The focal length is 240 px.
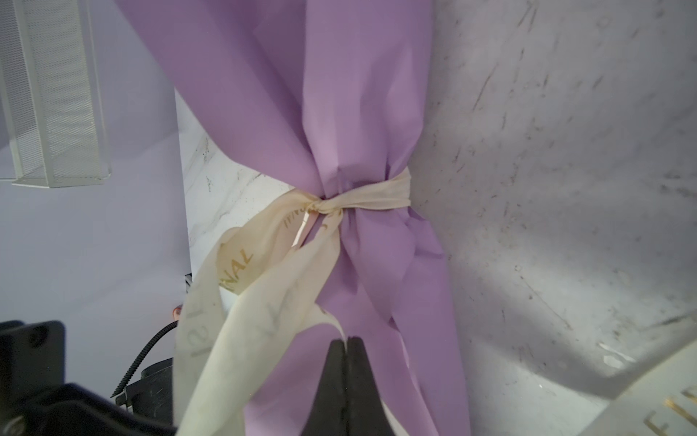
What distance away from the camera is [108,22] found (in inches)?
18.60

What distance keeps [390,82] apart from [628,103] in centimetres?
9.2

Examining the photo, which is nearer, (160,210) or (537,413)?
(537,413)

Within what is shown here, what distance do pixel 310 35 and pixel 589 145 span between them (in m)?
0.121

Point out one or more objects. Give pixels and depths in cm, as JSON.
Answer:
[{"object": "cream gold-lettered fabric ribbon", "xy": [376, 196], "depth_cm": 12.0}]

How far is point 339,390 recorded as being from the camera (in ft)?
0.223

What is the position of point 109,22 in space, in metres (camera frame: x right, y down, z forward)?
(-0.454, -0.342, 0.473)

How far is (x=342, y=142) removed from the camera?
9.8cm

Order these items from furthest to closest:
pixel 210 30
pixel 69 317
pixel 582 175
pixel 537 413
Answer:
1. pixel 69 317
2. pixel 537 413
3. pixel 582 175
4. pixel 210 30

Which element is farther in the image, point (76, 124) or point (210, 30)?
point (76, 124)

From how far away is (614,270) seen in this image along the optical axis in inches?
4.05

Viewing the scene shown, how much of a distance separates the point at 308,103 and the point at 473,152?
9.6 cm

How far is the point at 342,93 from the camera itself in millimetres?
89

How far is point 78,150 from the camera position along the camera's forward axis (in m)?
0.377

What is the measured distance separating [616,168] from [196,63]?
160 mm

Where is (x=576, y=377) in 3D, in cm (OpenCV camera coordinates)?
(11.0, 7.3, 11.5)

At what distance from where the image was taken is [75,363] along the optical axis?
1.701 ft

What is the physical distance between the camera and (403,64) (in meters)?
0.098
